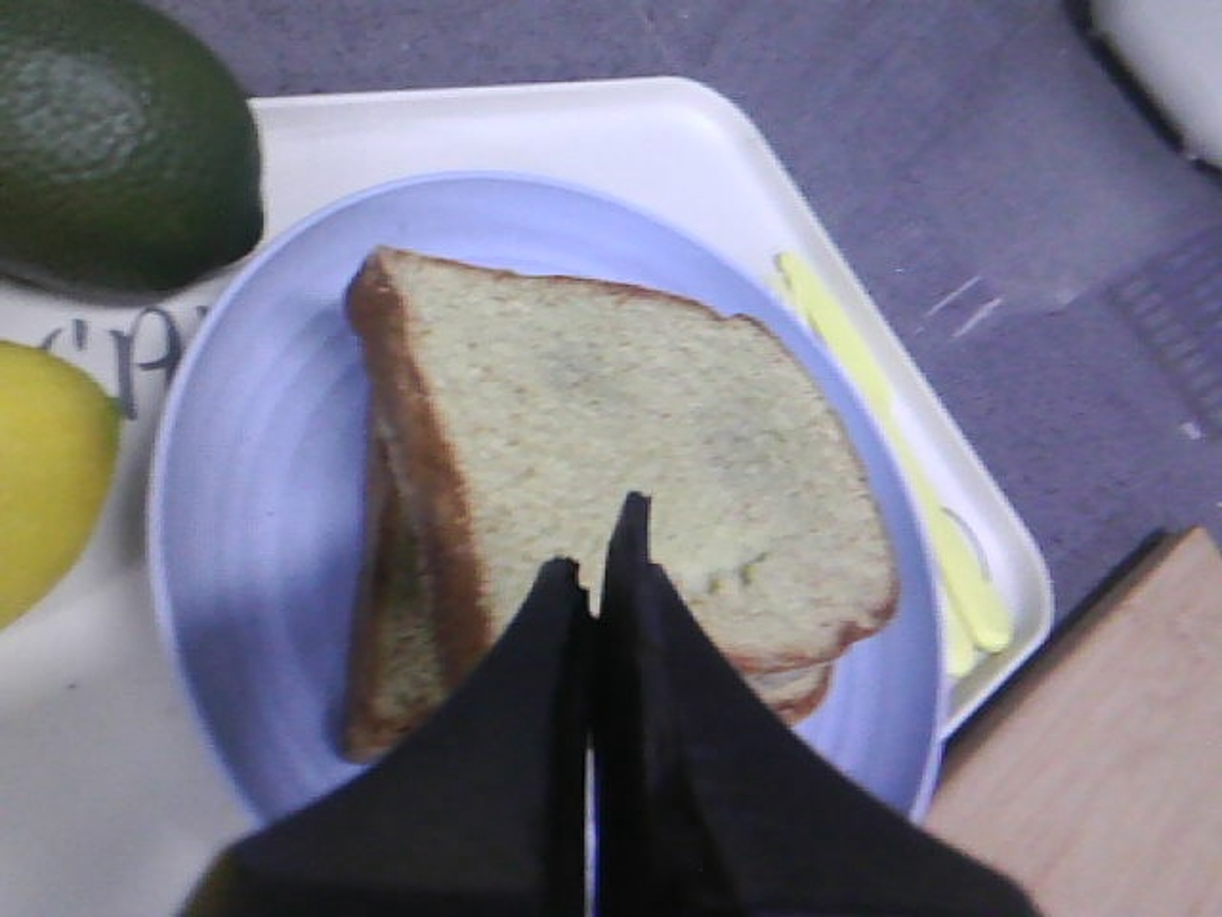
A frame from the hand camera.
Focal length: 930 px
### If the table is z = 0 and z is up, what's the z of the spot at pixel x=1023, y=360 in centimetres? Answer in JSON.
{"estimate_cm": 0.0}

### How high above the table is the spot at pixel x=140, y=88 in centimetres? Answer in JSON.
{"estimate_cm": 6.3}

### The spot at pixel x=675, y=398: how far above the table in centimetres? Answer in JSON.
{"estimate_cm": 6.1}

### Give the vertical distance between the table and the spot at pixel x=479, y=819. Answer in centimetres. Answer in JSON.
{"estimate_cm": 16.2}

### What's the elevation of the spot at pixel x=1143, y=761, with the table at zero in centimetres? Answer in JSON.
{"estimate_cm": 1.8}

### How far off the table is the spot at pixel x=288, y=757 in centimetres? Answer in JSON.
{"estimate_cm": 2.3}

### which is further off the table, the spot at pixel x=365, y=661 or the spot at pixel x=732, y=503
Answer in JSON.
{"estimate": "spot at pixel x=732, y=503"}

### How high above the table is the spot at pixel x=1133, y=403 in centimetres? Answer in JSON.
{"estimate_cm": 0.0}

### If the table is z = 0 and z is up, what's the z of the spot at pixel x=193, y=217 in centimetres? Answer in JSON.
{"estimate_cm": 4.3}

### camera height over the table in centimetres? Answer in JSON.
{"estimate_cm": 22.6}

